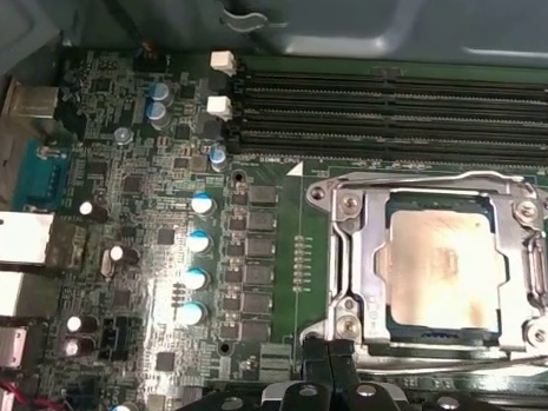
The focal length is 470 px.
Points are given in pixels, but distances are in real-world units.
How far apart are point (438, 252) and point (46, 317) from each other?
146mm

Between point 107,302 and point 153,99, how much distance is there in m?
0.082

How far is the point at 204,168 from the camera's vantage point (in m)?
0.190

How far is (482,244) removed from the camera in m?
0.173

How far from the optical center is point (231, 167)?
0.631ft

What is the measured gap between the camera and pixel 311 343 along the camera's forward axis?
157 millimetres

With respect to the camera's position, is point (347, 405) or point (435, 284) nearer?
point (347, 405)

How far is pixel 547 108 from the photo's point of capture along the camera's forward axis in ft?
0.619

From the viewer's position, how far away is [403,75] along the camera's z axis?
19.6 cm

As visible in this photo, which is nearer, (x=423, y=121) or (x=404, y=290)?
(x=404, y=290)

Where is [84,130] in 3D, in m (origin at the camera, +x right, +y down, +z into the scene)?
(-0.079, -0.032, 0.198)

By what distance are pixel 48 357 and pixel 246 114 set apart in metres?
0.117

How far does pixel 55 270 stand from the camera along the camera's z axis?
0.173m

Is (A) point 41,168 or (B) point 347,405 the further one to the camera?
(A) point 41,168

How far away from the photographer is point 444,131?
190 mm

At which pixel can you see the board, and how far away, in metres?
[147,283], 0.183 metres

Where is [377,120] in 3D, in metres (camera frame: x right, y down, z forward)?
(0.043, -0.035, 0.191)

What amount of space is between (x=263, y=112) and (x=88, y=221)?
0.083 meters
